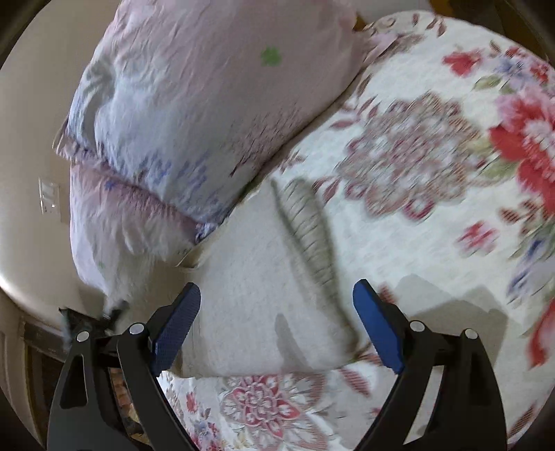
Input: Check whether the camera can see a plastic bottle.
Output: No
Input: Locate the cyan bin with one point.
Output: I can't tell, because I don't see any cyan bin.
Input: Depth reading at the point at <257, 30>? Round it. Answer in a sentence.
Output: The point at <257, 30> has a depth from the camera of 22 cm.
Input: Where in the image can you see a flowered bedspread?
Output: <434, 194>
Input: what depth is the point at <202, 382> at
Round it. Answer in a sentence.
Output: The depth of the point at <202, 382> is 32 cm.
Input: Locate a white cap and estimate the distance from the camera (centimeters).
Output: I can't answer that: there isn't a white cap in the photo.
